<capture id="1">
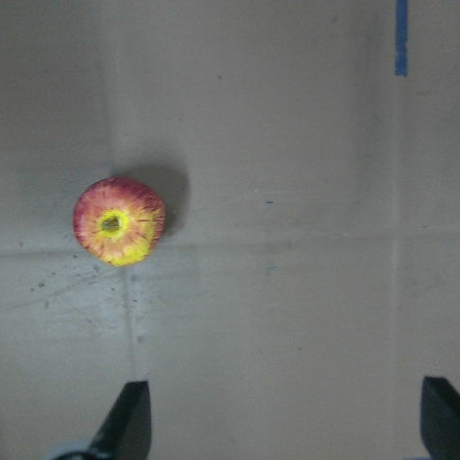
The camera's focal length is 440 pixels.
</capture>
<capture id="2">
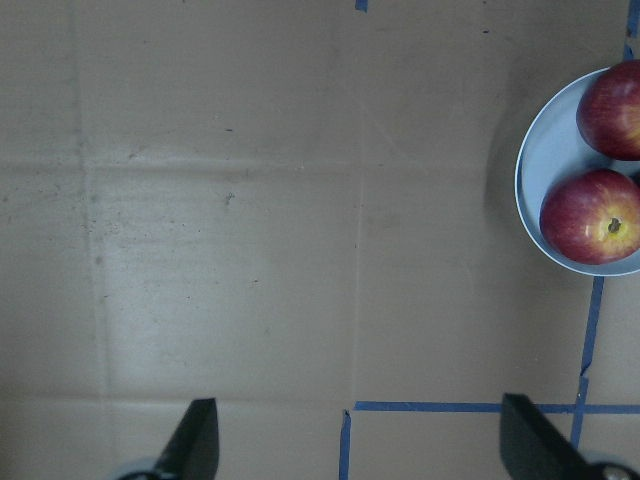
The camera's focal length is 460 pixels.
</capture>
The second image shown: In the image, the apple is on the right.
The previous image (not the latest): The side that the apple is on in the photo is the left.
